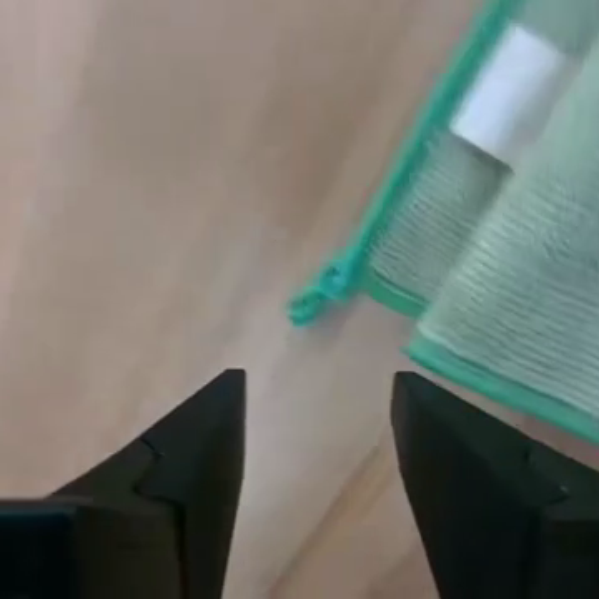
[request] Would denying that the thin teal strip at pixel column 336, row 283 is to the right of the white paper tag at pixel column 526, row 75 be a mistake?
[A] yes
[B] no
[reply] B
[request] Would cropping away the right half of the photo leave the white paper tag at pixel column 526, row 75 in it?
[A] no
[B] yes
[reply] A
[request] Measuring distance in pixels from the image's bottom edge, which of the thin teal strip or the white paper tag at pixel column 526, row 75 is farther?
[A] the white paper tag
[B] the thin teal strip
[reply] A
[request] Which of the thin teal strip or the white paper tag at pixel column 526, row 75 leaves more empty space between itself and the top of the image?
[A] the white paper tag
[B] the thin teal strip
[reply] B
